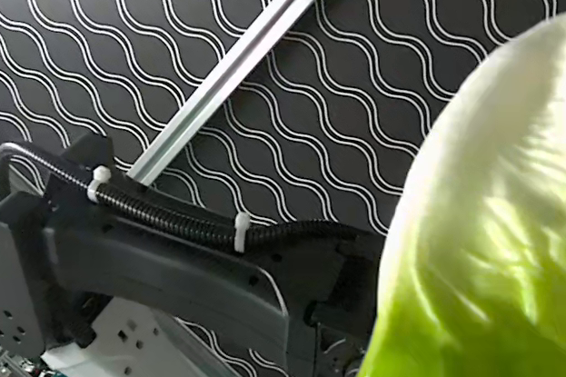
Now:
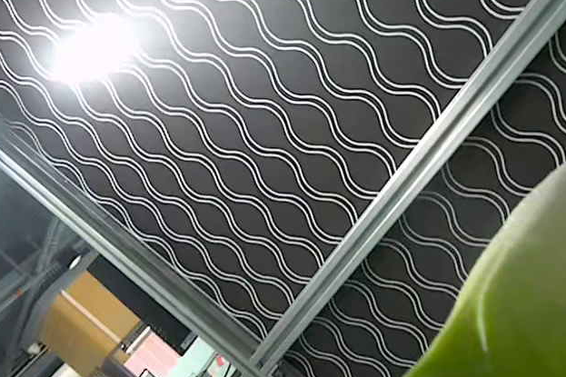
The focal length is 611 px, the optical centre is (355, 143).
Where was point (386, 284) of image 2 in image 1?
[209, 175]
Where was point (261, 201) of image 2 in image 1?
[89, 80]
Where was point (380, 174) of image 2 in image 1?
[208, 62]
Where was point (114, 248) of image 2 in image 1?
out of view
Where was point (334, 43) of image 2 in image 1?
out of view
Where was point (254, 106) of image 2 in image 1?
out of view
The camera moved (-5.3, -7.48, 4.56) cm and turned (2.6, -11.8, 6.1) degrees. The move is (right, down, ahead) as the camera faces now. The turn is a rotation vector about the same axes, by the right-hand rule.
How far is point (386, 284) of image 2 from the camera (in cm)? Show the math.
Match in image 1: (209, 175)
Lens distortion: small, but non-square pixels can throw off triangulation
Depth by eye ≈ 73.9 cm
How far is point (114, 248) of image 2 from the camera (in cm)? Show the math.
Match in image 1: out of view, so can't triangulate
Depth by eye ≈ 85.0 cm
